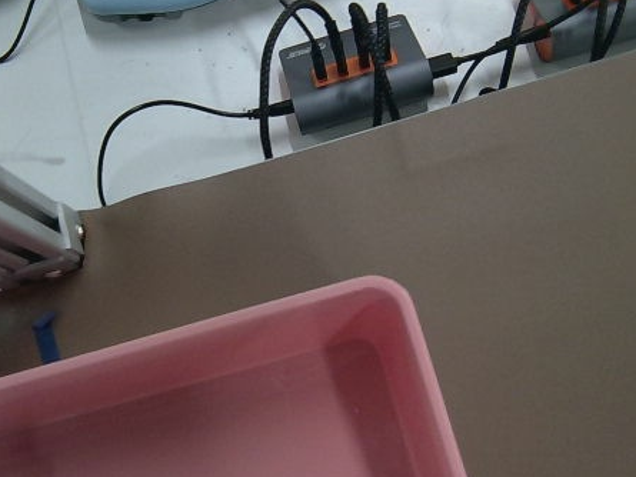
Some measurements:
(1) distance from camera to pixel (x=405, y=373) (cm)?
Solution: Roughly 27.3 cm.
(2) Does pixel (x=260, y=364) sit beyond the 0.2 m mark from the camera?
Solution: Yes
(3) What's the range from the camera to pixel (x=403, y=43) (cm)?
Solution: Roughly 45.7 cm.
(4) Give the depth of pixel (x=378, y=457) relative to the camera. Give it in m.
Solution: Pixel (x=378, y=457) sits about 0.317 m away.
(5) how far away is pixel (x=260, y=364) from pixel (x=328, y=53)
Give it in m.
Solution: About 0.236 m, straight-line.
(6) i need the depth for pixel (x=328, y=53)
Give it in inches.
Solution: About 18.2 in from the camera.
